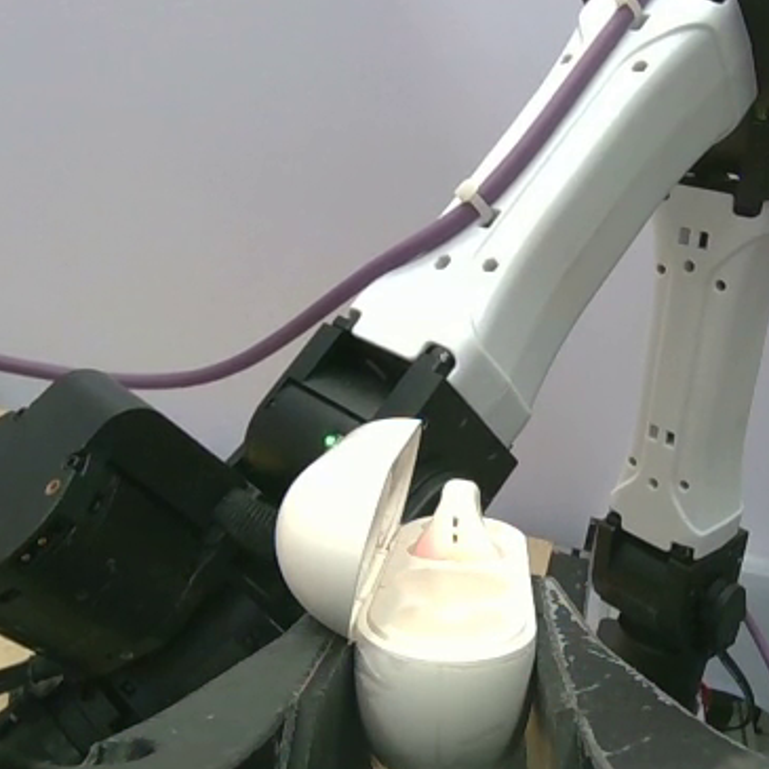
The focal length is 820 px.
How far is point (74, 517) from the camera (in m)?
0.186
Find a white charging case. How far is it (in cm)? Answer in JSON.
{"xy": [439, 628], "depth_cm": 10.6}
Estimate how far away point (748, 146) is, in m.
0.347
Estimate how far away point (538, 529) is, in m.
0.837
